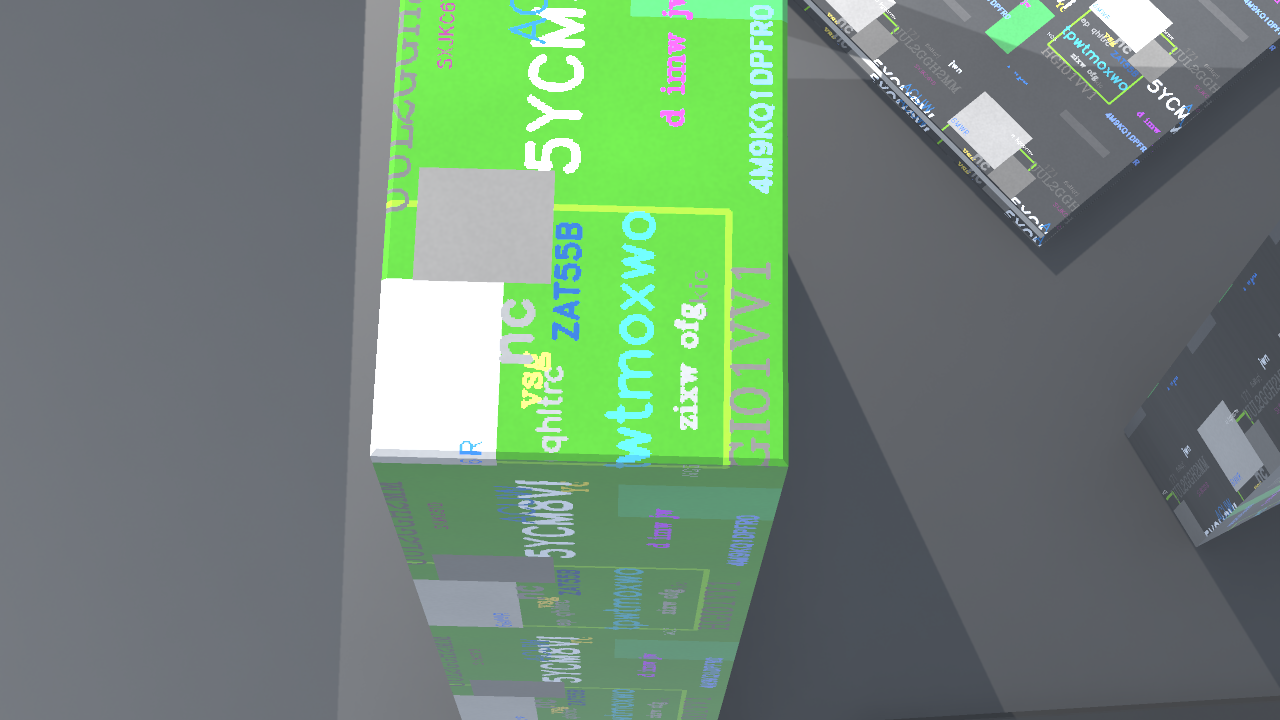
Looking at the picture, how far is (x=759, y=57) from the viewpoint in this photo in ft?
0.996

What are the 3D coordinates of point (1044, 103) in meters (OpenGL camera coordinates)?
(0.115, 0.073, -0.612)

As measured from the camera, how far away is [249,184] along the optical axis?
0.610 meters

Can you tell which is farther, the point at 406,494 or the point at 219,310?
the point at 219,310

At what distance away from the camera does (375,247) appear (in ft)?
1.983

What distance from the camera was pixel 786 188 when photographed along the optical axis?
0.976 ft

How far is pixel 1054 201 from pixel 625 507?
326 mm

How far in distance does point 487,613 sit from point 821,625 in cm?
21.5

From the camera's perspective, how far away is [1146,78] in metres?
0.615

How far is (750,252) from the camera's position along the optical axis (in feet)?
0.963

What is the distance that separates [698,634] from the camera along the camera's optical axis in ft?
1.253

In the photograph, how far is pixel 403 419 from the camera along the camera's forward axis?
285mm

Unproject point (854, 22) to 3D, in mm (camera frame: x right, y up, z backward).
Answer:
(62, 97, -620)

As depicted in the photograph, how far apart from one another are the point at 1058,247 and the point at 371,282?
0.635 feet

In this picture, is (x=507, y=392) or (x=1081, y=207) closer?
(x=507, y=392)

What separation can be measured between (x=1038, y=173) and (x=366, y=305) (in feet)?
0.629

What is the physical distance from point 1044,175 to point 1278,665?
14.8cm

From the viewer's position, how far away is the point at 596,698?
17.37 inches

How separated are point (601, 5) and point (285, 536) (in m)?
0.301

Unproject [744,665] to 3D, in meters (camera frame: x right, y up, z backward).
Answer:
(0.028, -0.080, -0.566)
